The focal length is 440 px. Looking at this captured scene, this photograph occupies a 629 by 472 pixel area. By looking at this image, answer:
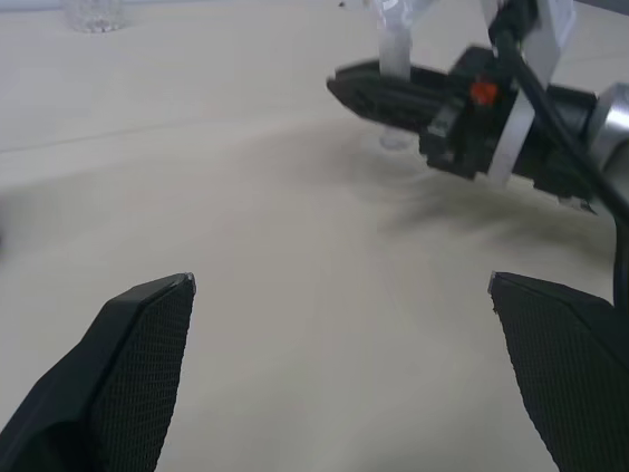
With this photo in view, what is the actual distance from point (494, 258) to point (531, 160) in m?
0.06

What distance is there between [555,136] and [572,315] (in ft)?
0.44

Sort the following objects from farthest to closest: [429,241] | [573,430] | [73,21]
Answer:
[73,21]
[429,241]
[573,430]

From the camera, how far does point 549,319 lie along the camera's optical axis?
0.08 meters

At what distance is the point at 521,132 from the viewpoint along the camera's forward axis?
0.684 feet

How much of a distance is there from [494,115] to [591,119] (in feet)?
0.16

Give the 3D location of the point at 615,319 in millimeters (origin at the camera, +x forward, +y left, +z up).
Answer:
(71, -49, -14)

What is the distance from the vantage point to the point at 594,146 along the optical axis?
0.679 ft

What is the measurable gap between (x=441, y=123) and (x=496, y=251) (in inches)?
3.37

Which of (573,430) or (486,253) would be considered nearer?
(573,430)

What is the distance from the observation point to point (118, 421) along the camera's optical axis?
0.206 feet

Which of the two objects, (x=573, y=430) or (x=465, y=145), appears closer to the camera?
(x=573, y=430)

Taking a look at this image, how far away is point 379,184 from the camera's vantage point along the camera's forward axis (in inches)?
11.60

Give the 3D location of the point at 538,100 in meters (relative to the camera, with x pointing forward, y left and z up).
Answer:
(0.179, -0.090, 0.055)

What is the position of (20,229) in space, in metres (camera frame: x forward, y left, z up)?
(0.240, 0.165, 0.004)

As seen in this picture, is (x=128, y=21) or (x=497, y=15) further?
(x=128, y=21)

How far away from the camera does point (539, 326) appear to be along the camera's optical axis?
0.08 metres

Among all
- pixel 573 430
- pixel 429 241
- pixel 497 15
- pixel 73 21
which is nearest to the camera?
pixel 573 430

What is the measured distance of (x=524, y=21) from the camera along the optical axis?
184mm

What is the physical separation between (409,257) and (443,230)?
0.03 metres

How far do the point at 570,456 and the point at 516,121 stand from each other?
0.17 m

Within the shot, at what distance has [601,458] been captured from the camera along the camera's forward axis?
0.07m

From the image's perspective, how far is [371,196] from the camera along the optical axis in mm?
284
